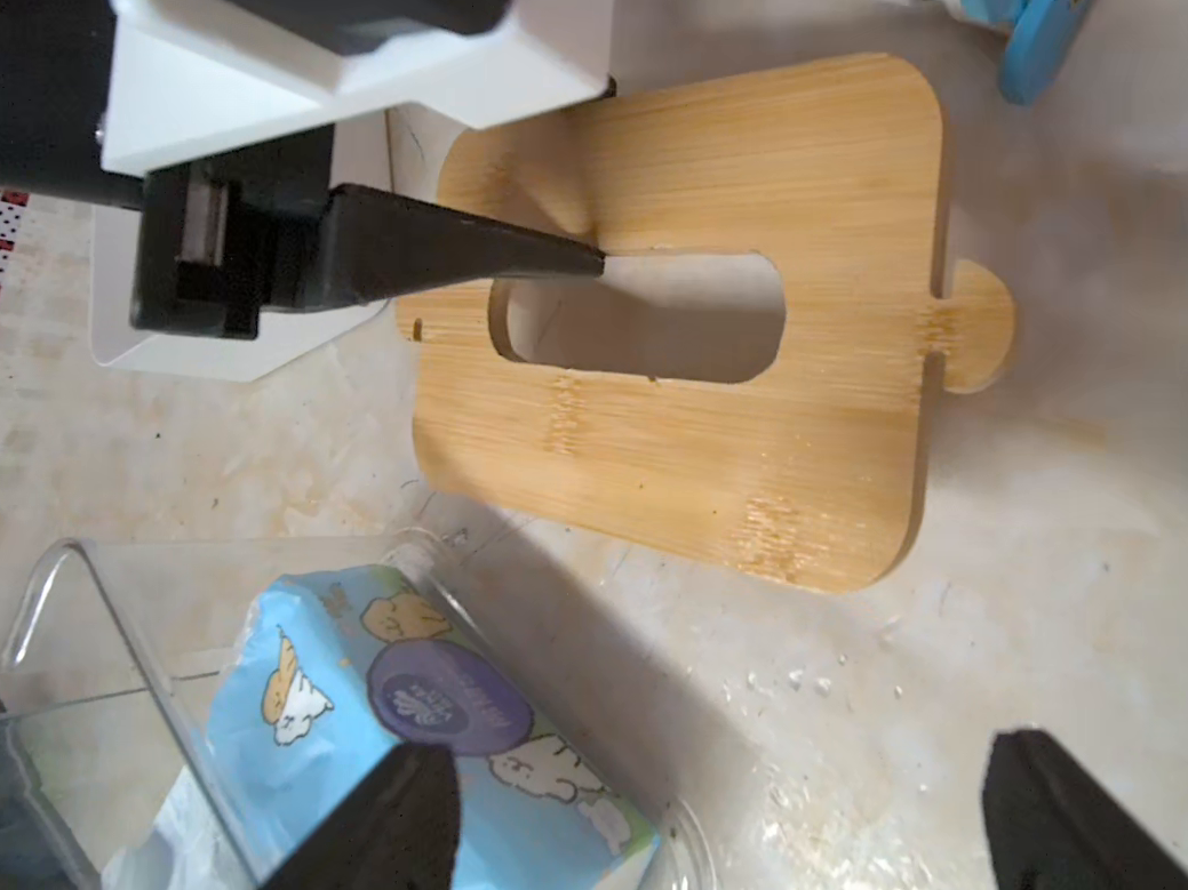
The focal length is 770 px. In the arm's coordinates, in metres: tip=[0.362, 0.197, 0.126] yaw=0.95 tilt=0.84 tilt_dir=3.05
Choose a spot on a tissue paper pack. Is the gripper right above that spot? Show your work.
Tissue paper pack: pixel (425, 707)
Going straight down, the gripper lands at: (940, 677)
Offset right in the image ≈ -0.136 m
Offset up in the image ≈ -0.013 m
Image right, in the arm's axes = (cos(yaw), sin(yaw)) = (cos(0.95), sin(0.95)) = (0.582, 0.813)
Image up, in the arm's axes = (-sin(yaw), cos(yaw)) = (-0.813, 0.582)
Move = offset right · image right + offset up · image up = -0.136 · (0.582, 0.813) + (-0.013) · (-0.813, 0.582) = (-0.069, -0.118) m
Goal = tip + move = (0.362, 0.197) + (-0.069, -0.118) = (0.293, 0.079) m
Length of the move = √((-0.069)² + (-0.118)²) = 0.137 m
Lined up (within 0.02 m)? 0.137 ≥ 0.02, so no
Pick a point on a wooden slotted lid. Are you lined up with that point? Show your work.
Wooden slotted lid: pixel (723, 447)
Going straight down, the gripper lands at: (940, 677)
Offset right in the image ≈ -0.039 m
Offset up in the image ≈ 0.051 m
Image right, in the arm's axes = (cos(yaw), sin(yaw)) = (cos(0.95), sin(0.95)) = (0.582, 0.813)
Image up, in the arm's axes = (-sin(yaw), cos(yaw)) = (-0.813, 0.582)
Move = offset right · image right + offset up · image up = -0.039 · (0.582, 0.813) + 0.051 · (-0.813, 0.582) = (-0.064, -0.002) m
Goal = tip + move = (0.362, 0.197) + (-0.064, -0.002) = (0.298, 0.195) m
Length of the move = √((-0.064)² + (-0.002)²) = 0.064 m
Lined up (within 0.02 m)? 0.064 ≥ 0.02, so no
